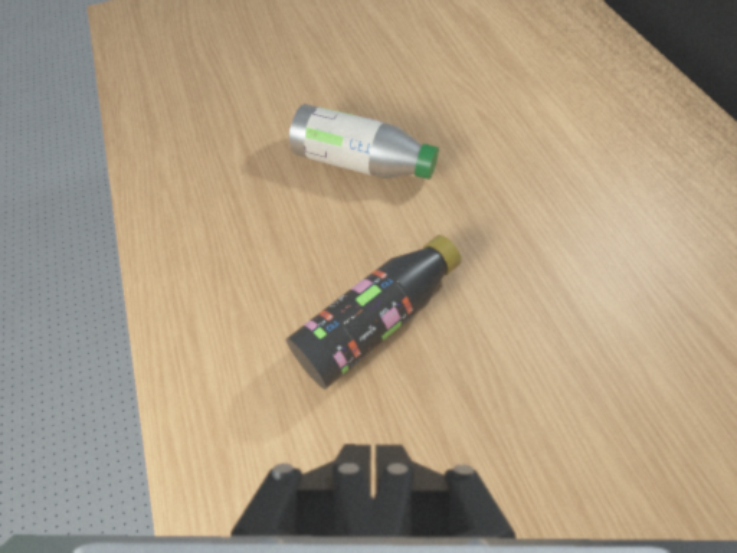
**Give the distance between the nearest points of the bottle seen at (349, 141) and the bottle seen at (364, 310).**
0.069m

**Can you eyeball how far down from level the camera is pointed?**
58°

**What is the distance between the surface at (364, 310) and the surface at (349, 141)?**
0.171m

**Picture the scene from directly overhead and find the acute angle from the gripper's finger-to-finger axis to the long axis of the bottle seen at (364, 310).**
42°

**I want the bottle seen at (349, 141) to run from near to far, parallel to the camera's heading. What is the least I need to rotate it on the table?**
66°

